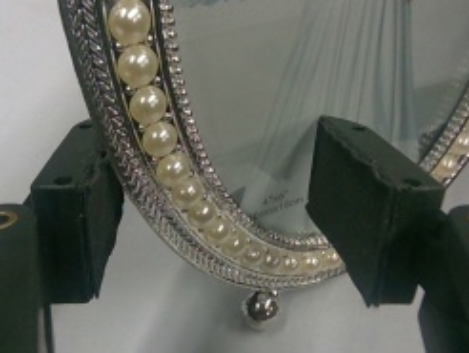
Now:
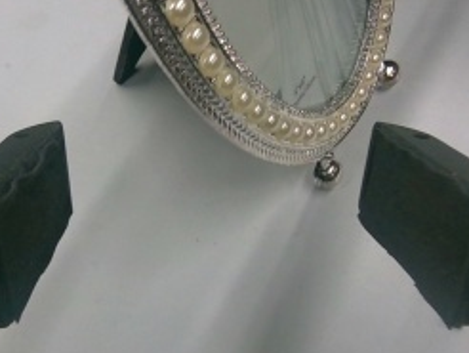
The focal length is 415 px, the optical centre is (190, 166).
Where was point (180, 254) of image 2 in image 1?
out of view
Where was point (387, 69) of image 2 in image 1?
hidden
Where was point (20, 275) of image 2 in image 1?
on the gripper
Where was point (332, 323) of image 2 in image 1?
out of view
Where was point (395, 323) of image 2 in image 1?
out of view
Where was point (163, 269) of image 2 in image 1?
out of view
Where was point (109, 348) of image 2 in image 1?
out of view
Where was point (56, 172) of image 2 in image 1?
on the gripper
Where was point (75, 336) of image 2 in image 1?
out of view
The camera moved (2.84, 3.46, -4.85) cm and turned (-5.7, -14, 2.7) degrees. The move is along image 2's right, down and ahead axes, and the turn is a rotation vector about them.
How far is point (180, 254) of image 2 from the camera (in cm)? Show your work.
Same point in image 1: out of view, so can't triangulate
Estimated depth ~ 16.1 cm
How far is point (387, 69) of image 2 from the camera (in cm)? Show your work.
Same point in image 1: hidden, so can't triangulate
Estimated depth ~ 17.9 cm
